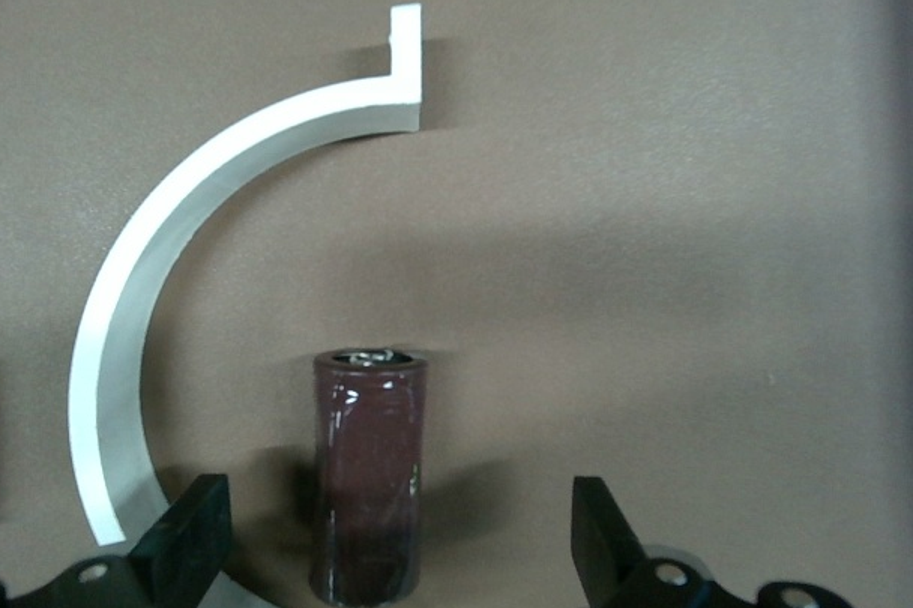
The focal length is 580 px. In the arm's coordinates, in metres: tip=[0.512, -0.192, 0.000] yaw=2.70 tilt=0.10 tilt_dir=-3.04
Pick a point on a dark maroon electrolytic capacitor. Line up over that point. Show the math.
Dark maroon electrolytic capacitor: at (371, 478)
Going straight down, the gripper lands at: (400, 508)
Error right in the image: about -0.007 m
Error up in the image: about 0.017 m
Image right, in the arm's axes = (cos(yaw), sin(yaw)) = (cos(2.70), sin(2.70)) = (-0.904, 0.427)
Image up, in the arm's axes = (-sin(yaw), cos(yaw)) = (-0.427, -0.904)
Move = error right * image right + error up * image up = -0.007 * (-0.904, 0.427) + 0.017 * (-0.427, -0.904) = (-0.001, -0.018) m
New position = tip + move = (0.512, -0.192) + (-0.001, -0.018) = (0.511, -0.210) m
Distance to move = sqrt((-0.001)^2 + (-0.018)^2) = 0.018 m
Lined up already (within 0.02 m)? 0.018 < 0.02, so yes
